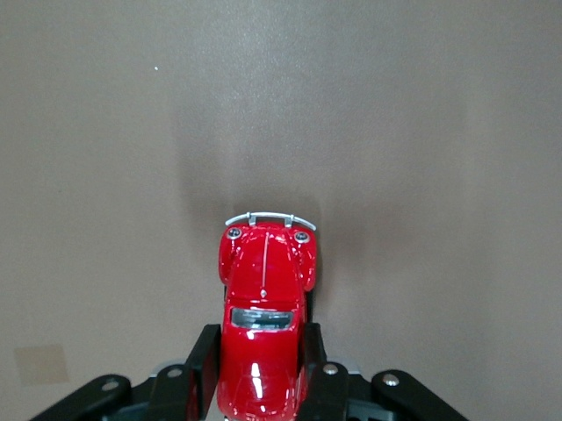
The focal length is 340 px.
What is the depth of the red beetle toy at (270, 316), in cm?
14.5
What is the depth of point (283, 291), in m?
0.144
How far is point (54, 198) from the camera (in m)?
0.174
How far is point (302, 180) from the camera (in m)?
0.164
